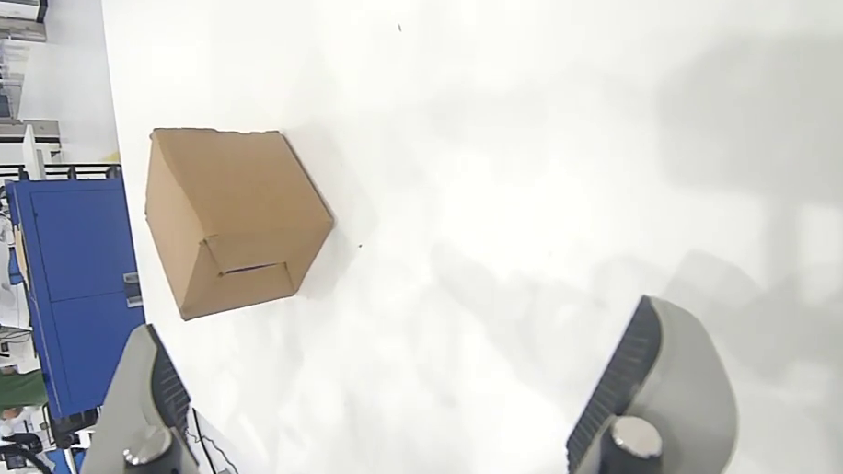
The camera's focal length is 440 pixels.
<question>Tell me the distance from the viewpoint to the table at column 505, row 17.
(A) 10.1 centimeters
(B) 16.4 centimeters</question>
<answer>B</answer>
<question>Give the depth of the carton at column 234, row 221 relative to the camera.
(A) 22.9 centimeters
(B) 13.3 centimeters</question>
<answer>A</answer>
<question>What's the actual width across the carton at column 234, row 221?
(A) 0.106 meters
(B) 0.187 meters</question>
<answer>A</answer>
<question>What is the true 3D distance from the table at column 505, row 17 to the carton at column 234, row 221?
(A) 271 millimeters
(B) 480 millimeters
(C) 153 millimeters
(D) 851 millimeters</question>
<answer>C</answer>
